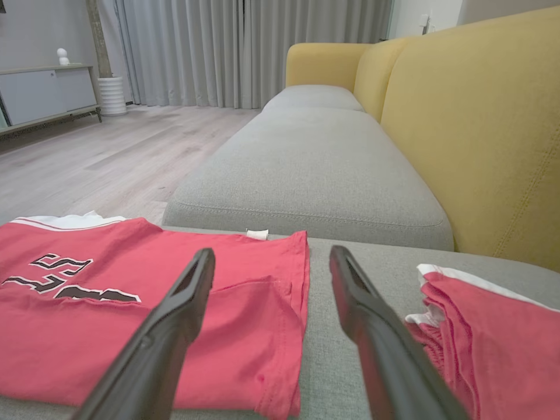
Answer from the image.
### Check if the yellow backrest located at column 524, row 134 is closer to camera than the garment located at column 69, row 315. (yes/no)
No.

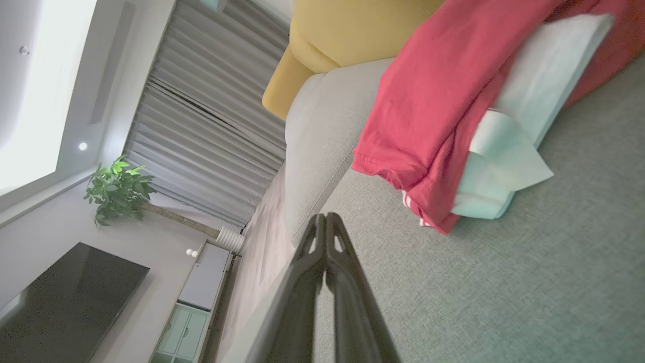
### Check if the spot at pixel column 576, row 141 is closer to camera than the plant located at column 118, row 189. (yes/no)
Yes.

